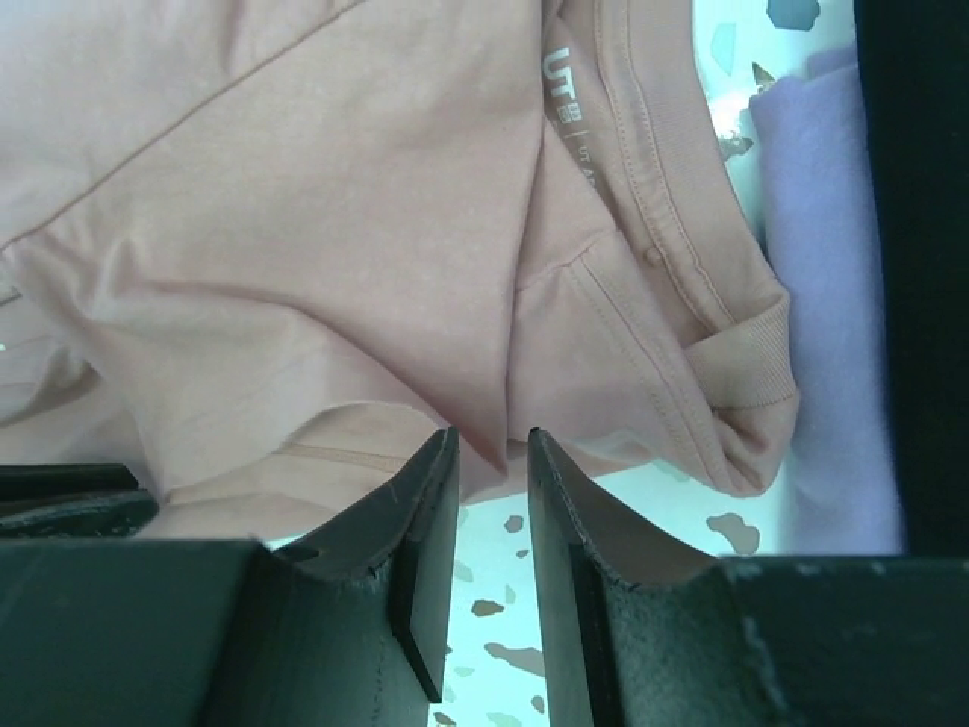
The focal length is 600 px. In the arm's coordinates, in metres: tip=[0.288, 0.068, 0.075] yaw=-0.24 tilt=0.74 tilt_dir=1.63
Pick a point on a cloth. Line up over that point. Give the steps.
Cloth: pixel (819, 203)
Going straight down, the gripper lands at: (527, 406)
Offset right in the picture ~ 0.080 m
Offset up in the picture ~ 0.061 m
Picture right, in the arm's axes = (cos(yaw), sin(yaw)) = (cos(-0.24), sin(-0.24)) = (0.971, -0.238)
Picture up, in the arm's axes = (-sin(yaw), cos(yaw)) = (0.238, 0.971)
Move = offset right * picture right + offset up * picture up = 0.080 * (0.971, -0.238) + 0.061 * (0.238, 0.971) = (0.092, 0.040) m
Goal = tip + move = (0.288, 0.068) + (0.092, 0.040) = (0.380, 0.108) m
Length of the move = sqrt(0.092**2 + 0.040**2) = 0.100 m
Lined up before the move (within 0.02 m)? 0.100 >= 0.02, so no
